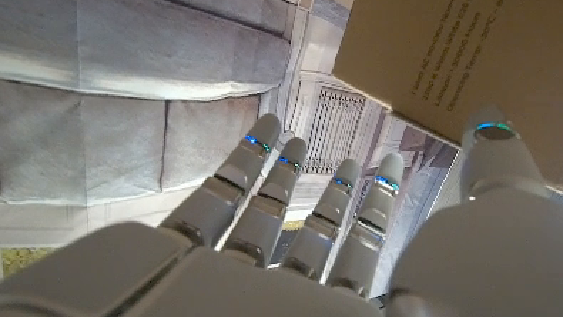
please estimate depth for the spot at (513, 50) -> 0.138m.
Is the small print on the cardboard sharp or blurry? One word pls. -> Blurry
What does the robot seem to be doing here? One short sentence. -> It seems to be reaching for or holding a brown cardboard item with its hand.
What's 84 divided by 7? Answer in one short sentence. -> 84 divided by 7 is 12.
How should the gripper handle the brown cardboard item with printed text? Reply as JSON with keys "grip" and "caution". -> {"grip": "light, even pressure on opposite sides", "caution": "avoid crushing or denting the cardboard"}
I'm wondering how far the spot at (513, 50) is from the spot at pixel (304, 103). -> It's about 0.530m.
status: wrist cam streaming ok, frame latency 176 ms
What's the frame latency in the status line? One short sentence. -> The frame latency is 176 ms.
